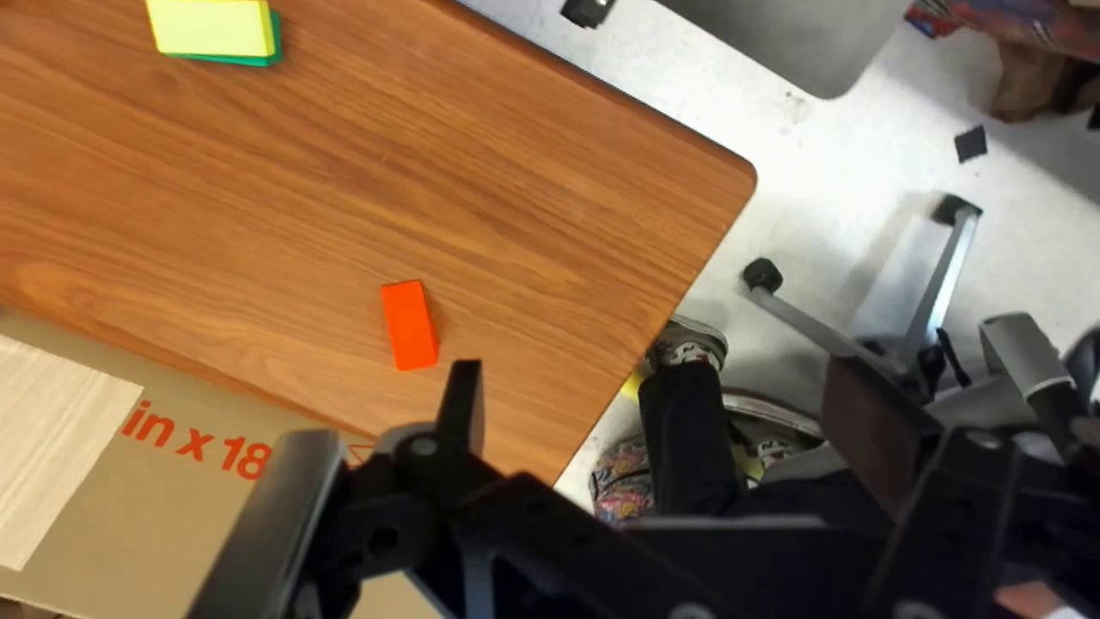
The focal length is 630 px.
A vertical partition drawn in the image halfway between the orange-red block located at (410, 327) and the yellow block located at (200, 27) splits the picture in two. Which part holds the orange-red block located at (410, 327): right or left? Right.
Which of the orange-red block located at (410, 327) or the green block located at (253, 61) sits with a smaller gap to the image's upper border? The green block.
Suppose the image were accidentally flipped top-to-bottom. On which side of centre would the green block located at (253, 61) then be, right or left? Left.
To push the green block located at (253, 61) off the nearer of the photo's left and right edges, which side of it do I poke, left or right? Right.
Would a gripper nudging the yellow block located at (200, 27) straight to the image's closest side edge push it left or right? Left.
